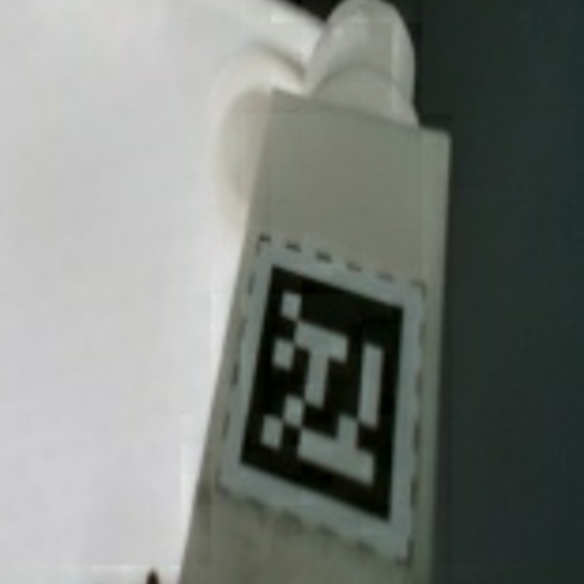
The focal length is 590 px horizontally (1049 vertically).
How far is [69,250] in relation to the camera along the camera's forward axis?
0.604 ft

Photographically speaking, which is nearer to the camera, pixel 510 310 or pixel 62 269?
pixel 62 269

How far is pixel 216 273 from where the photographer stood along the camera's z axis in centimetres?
19.2

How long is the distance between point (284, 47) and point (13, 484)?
12.0 centimetres

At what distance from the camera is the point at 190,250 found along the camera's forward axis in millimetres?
190

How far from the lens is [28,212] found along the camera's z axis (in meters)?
0.181

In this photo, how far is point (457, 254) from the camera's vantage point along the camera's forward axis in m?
0.203

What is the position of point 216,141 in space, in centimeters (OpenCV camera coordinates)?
(-2.3, -2.6, 18.4)

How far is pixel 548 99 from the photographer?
0.200m

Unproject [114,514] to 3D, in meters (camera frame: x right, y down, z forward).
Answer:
(-0.060, 0.043, 0.199)

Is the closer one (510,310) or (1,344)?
(1,344)

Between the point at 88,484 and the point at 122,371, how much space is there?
0.026 metres

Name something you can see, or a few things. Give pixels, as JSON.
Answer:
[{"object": "leg", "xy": [329, 318]}]

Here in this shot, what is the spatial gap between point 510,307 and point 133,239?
127mm

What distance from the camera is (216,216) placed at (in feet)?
0.618

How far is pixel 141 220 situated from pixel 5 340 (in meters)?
0.049

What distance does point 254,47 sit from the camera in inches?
7.14
